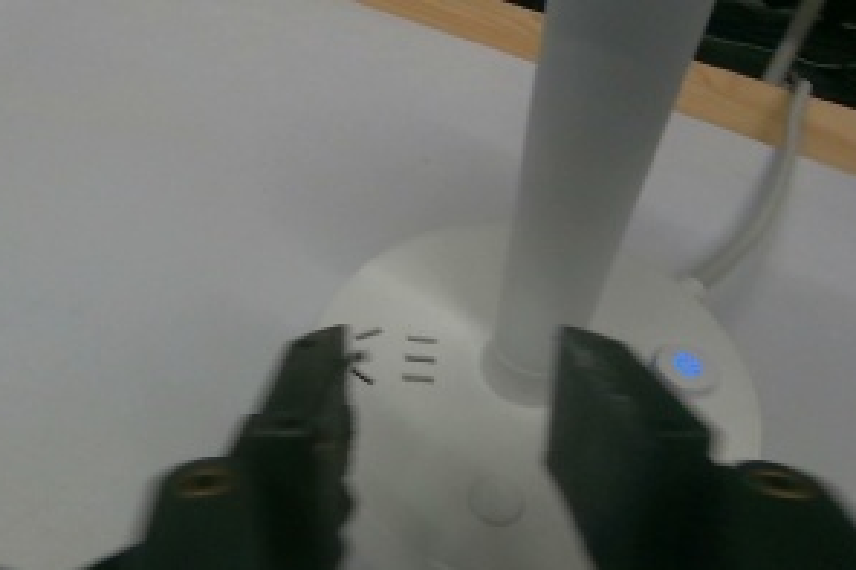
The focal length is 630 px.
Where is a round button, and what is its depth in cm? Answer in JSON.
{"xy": [495, 496], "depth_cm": 14.1}
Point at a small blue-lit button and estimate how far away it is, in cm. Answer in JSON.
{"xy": [681, 366], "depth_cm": 16.1}
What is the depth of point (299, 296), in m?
0.218
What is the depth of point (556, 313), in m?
0.125
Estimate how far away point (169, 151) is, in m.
0.270
